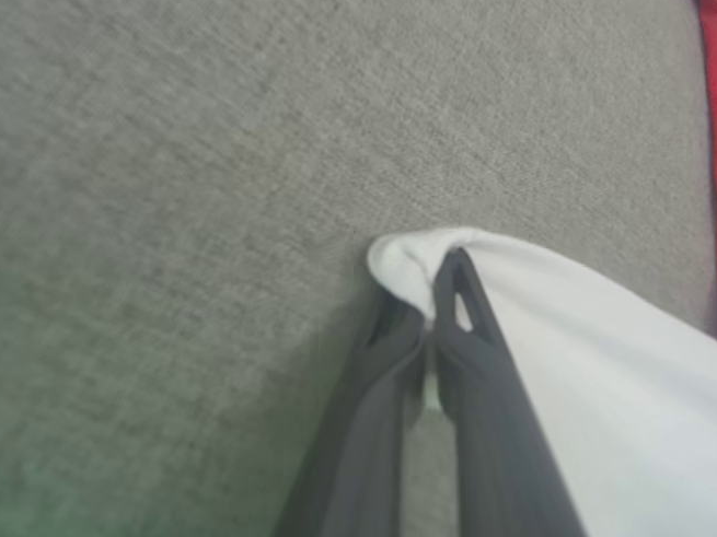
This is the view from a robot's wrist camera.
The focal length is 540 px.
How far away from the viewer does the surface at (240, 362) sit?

9.1 centimetres

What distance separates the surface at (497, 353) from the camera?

7.5 centimetres

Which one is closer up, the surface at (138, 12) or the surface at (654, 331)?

the surface at (138, 12)

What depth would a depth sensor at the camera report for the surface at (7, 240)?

7.9 centimetres

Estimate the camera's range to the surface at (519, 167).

13.2 centimetres

